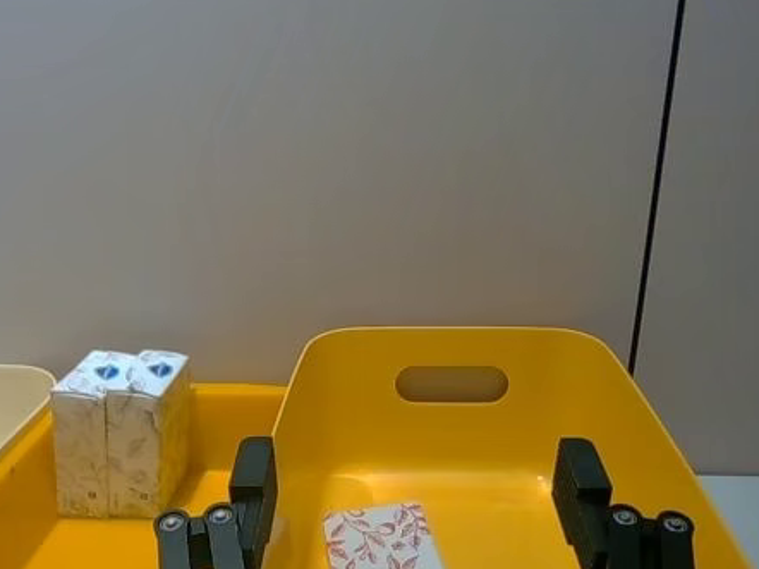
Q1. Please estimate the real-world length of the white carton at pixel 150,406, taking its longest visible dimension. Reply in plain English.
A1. Roughly 11.2 cm.

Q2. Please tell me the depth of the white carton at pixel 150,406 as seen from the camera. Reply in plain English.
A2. 42.3 cm from the camera.

